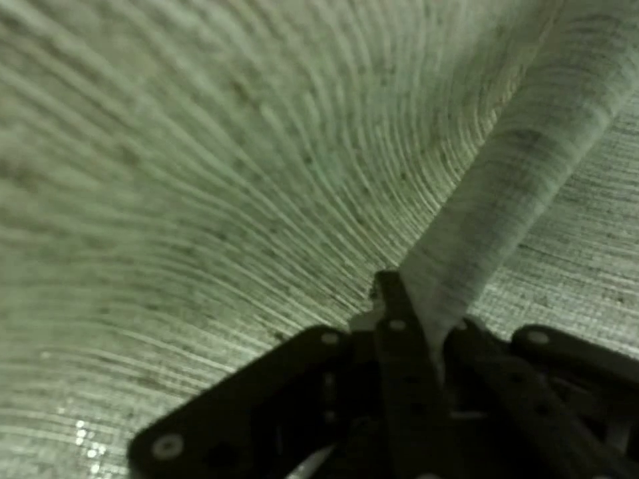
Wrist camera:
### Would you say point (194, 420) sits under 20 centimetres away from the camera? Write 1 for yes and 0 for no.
1

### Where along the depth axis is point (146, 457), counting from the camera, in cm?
Close to 8.2 centimetres.

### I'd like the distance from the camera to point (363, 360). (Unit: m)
It's about 0.123 metres away.

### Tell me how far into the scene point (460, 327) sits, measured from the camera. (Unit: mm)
Its depth is about 126 millimetres.

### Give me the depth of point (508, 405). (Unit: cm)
It's about 9.1 centimetres away.

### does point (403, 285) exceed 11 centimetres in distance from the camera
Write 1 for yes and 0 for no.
1

